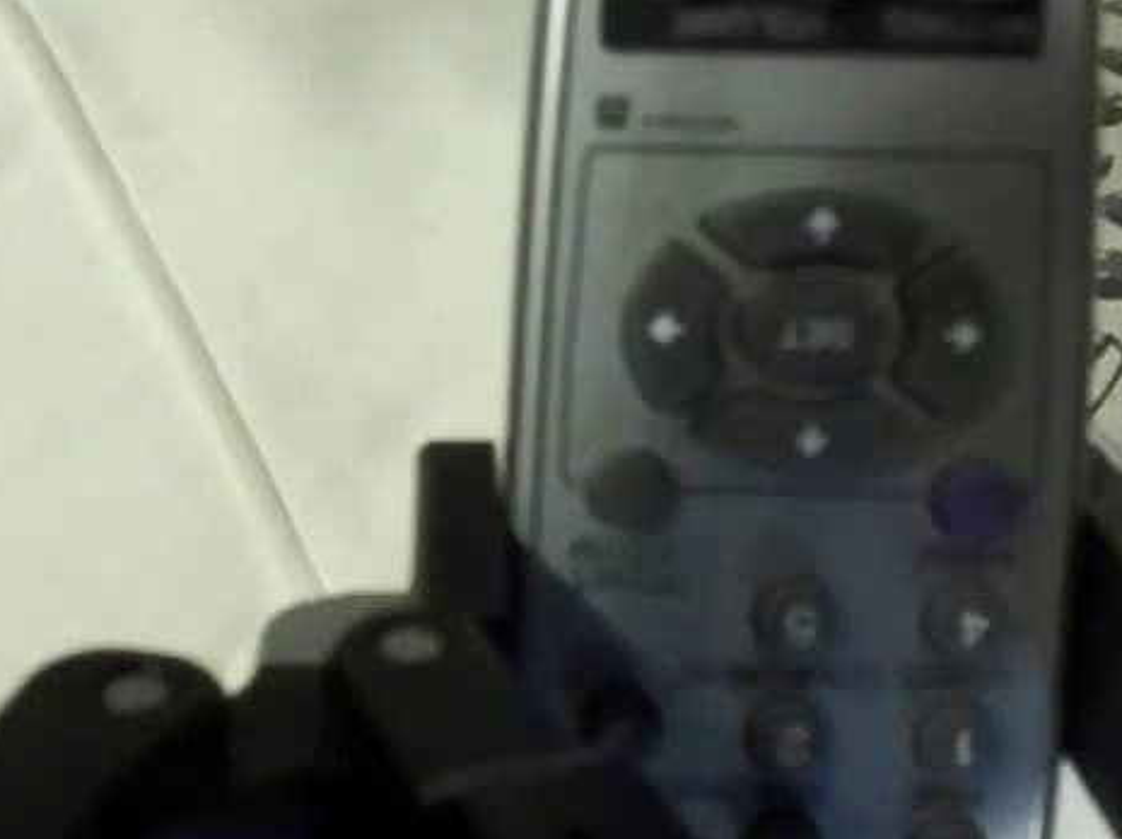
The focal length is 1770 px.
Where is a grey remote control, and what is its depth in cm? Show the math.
Pixel: (811, 128)
Endpoints: (528, 190), (1091, 226)
Apparent size = sqrt((1091 - 528)**2 + (226 - 190)**2) = 564 px
True size ~ 4.4 cm
Depth = focal length * true size / apparent size = 1770 * 4.4 / 564 = 13.8 cm
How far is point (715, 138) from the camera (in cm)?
14.0
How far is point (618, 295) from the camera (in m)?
0.141
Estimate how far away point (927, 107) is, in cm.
13.9
